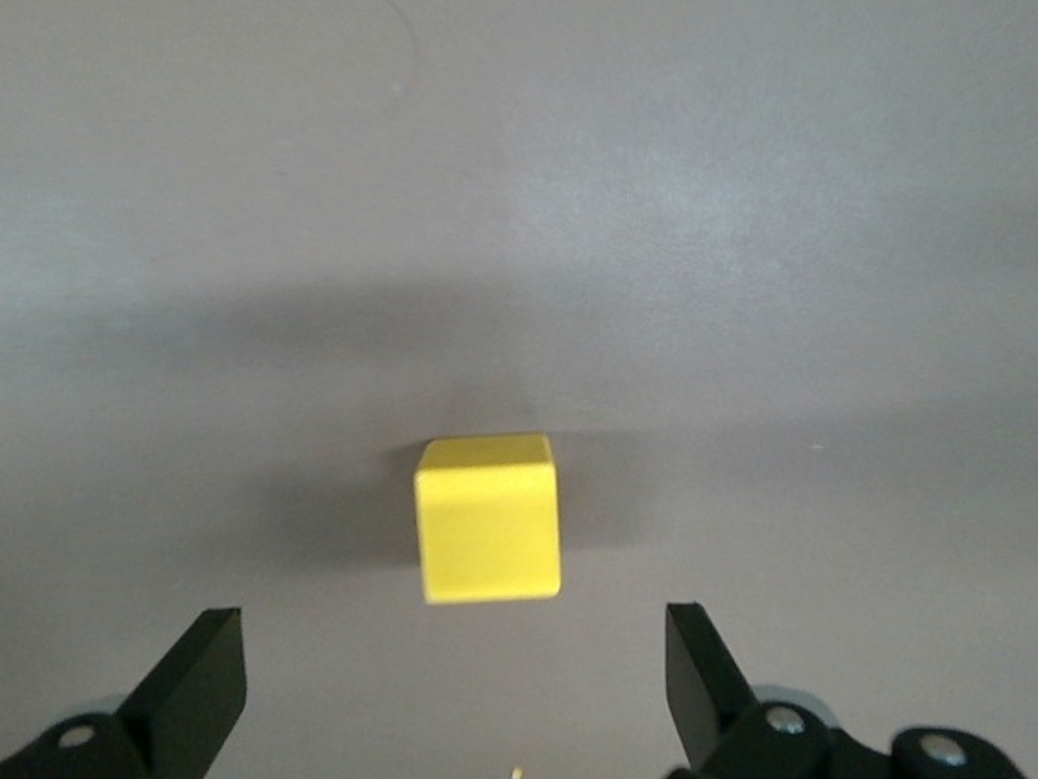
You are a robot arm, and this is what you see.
How wide does the block seen at (491, 517) measure? In centimetres, please. Roughly is fine. Don't use digits. Answer: five centimetres
i need the depth for the block seen at (491, 517)
In centimetres, please. Roughly is fine. Don't use digits. Answer: twenty-five centimetres
